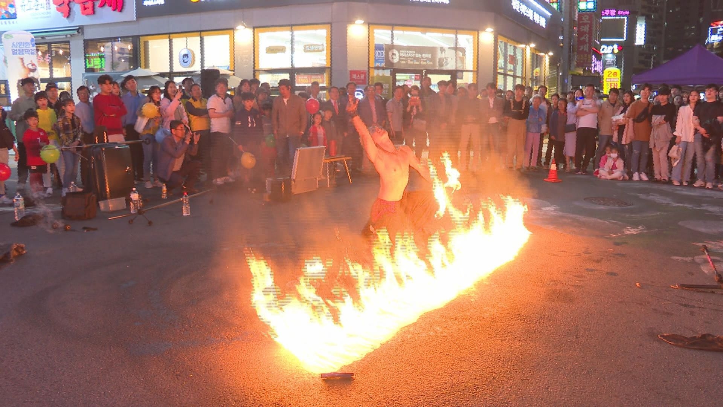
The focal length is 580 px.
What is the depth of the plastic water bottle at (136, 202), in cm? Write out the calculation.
Opposite edges: (134, 187), (135, 213)
Physical span ≈ 39.5 cm
Span in pixels = √((135 - 134)² + (213 - 187)²) = 26 px
Distance = focal length · physical span / span in pixels = 580 · 39.5 / 26 = 881.2 cm
